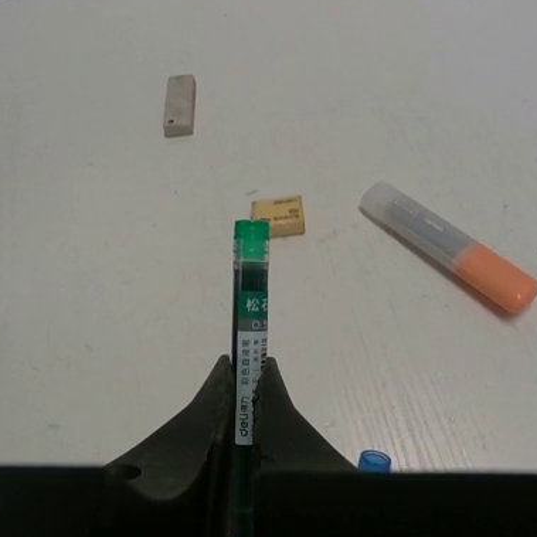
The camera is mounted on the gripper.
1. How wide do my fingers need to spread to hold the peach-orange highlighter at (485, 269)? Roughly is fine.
2cm
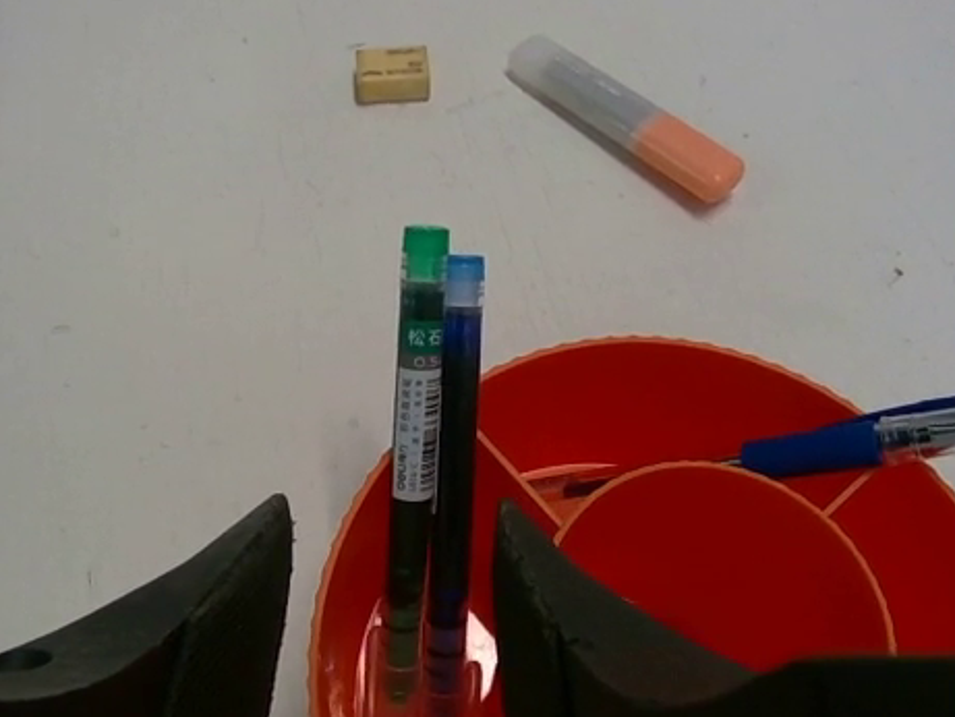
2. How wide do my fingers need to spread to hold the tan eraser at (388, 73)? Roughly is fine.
2cm
